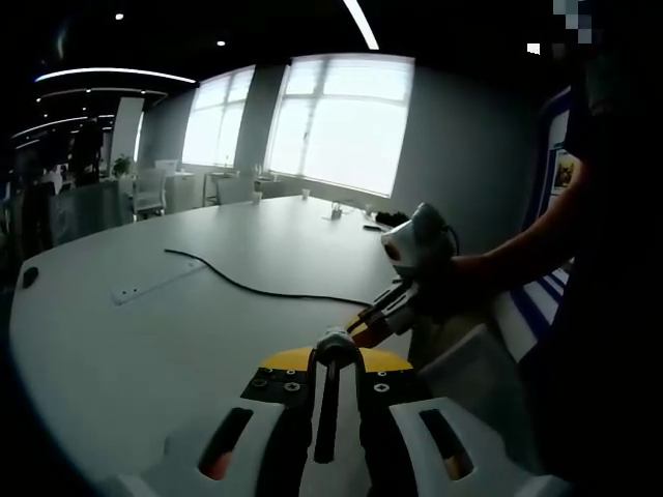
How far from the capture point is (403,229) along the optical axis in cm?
24.5

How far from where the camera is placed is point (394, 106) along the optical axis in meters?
2.102

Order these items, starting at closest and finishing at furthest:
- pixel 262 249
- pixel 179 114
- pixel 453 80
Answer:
pixel 262 249 < pixel 453 80 < pixel 179 114

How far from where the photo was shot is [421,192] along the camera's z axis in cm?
217.3

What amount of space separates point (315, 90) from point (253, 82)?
1366 mm

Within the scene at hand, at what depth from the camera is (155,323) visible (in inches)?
12.12

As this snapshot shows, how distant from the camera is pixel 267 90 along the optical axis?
8.827 ft

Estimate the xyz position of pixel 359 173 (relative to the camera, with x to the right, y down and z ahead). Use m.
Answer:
(0.295, -0.920, 2.504)

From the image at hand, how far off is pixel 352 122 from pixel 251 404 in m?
2.836

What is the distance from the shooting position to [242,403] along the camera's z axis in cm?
5.9

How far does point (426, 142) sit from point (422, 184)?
1.578ft

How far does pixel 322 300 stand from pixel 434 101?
2.456 meters

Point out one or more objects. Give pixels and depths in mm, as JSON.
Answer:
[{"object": "gland", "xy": [337, 345], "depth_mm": 112}]

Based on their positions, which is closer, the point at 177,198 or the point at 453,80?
the point at 453,80

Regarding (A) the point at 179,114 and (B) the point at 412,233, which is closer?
(B) the point at 412,233

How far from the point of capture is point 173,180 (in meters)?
2.702

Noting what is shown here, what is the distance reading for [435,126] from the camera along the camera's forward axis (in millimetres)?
1909

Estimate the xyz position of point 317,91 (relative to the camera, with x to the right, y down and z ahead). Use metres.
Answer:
(-0.246, -2.188, 2.441)
